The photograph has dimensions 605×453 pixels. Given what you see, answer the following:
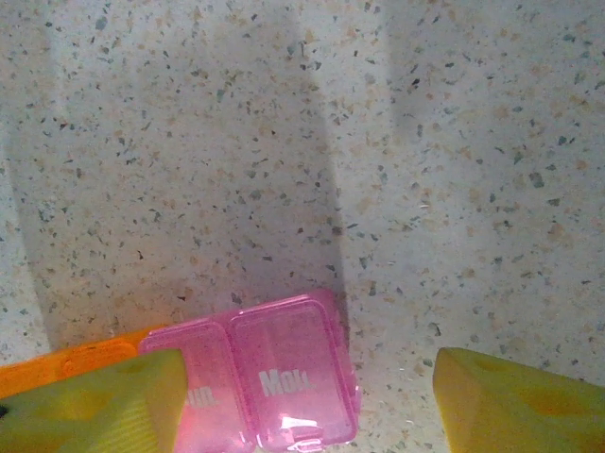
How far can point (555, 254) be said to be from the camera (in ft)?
0.340

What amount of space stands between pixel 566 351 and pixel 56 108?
18.8cm

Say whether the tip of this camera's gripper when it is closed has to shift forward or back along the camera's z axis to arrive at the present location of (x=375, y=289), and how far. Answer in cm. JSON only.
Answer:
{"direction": "forward", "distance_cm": 2.1}

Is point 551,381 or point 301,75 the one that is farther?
point 301,75

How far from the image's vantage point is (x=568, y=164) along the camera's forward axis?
0.336ft

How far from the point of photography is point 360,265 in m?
0.115

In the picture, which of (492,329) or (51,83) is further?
(51,83)

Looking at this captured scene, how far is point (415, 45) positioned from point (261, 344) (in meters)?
0.098

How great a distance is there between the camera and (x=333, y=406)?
0.096 meters

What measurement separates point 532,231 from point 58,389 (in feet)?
0.397

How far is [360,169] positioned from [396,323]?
0.159 feet

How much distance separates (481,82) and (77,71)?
0.138 m

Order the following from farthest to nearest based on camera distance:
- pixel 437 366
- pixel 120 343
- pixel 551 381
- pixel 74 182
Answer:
pixel 74 182
pixel 120 343
pixel 437 366
pixel 551 381

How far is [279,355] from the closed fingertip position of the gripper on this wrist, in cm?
0.9

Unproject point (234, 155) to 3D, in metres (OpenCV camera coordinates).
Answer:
(-0.023, -0.025, 0.123)

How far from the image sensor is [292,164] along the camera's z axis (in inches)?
4.68

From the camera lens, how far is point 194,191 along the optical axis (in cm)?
12.6

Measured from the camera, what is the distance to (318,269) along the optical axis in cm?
11.8

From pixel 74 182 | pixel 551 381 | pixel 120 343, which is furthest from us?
pixel 74 182

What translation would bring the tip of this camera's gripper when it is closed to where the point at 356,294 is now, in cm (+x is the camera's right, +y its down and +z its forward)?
(1.5, -1.4, 2.2)

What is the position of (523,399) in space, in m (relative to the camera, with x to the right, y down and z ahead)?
(0.042, 0.032, 0.070)

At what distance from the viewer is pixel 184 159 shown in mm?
127

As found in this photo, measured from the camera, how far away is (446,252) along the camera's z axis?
0.360 ft

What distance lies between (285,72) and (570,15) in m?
0.082

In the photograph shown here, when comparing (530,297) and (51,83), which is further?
(51,83)

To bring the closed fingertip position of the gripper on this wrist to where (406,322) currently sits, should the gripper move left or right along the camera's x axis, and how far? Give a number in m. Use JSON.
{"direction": "right", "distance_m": 0.030}

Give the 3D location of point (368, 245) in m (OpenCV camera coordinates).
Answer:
(0.020, 0.005, 0.114)
